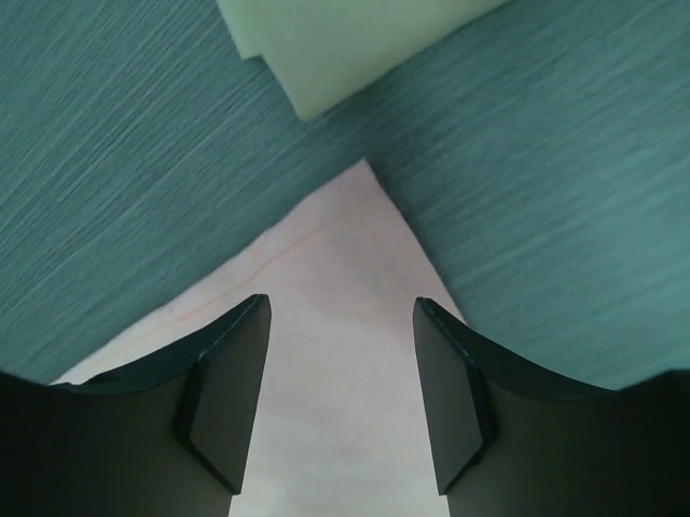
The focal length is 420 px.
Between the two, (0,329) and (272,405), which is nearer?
(272,405)

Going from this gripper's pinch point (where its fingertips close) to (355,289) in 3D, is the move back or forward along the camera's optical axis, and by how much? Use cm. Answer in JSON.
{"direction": "forward", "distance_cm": 6.2}

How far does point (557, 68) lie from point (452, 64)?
4.1 cm

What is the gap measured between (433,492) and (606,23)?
23.1 cm

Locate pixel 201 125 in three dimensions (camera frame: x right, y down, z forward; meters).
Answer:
(-0.075, -0.068, 0.216)

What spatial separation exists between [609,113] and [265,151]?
15.0 centimetres

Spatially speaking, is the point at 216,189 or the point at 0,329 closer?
the point at 216,189

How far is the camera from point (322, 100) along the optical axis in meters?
0.173

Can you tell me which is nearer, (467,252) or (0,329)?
(467,252)

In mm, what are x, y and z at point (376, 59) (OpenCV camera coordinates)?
(12, -77, 163)

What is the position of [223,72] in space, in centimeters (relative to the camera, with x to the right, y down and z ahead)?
(-6.0, -9.1, 20.6)

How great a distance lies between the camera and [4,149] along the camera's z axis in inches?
10.11

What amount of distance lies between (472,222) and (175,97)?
162 millimetres

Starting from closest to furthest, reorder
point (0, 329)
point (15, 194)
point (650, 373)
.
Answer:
1. point (650, 373)
2. point (15, 194)
3. point (0, 329)

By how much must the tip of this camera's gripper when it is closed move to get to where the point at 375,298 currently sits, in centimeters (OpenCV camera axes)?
(1.7, 0.2, 6.0)

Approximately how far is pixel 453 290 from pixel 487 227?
0.033 meters

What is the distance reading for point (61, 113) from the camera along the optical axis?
0.784 feet

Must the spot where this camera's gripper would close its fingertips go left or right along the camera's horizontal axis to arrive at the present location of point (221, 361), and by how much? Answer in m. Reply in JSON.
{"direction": "left", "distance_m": 0.026}

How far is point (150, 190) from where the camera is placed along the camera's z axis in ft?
0.765

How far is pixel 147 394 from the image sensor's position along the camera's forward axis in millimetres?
62

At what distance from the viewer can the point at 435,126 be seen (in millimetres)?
184

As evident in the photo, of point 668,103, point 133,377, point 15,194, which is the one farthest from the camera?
point 15,194

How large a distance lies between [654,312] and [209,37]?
0.238 meters

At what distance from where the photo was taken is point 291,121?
0.202m

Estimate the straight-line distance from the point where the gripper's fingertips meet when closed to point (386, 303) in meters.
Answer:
0.063

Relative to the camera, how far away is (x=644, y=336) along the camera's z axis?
0.179 metres

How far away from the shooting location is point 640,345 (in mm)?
180
